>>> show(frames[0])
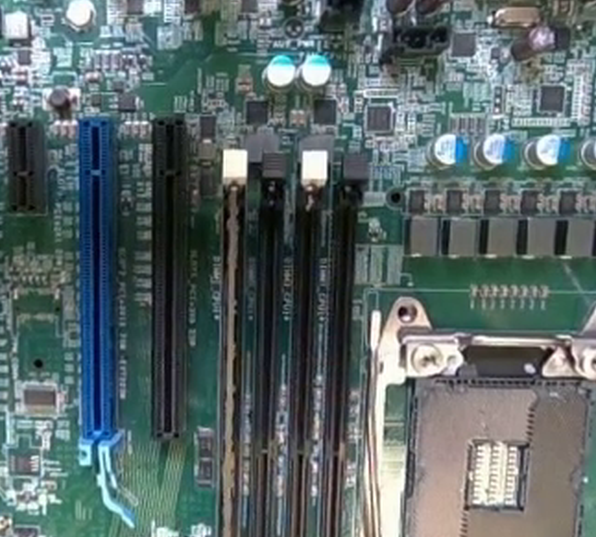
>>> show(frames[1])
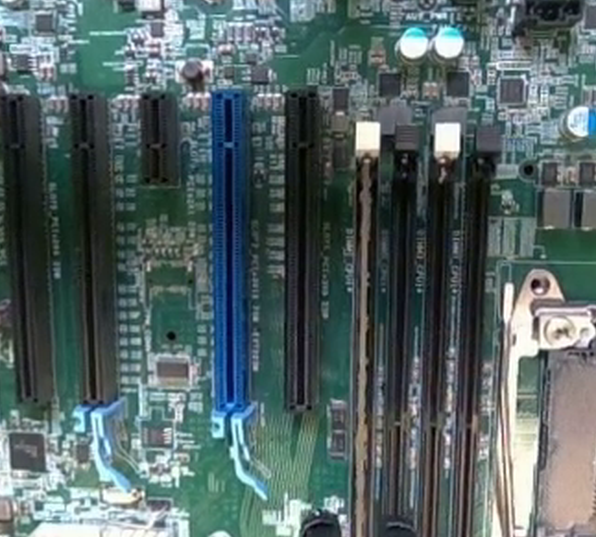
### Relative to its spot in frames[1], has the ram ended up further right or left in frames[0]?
left

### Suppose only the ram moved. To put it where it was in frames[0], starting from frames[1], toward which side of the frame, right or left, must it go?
left

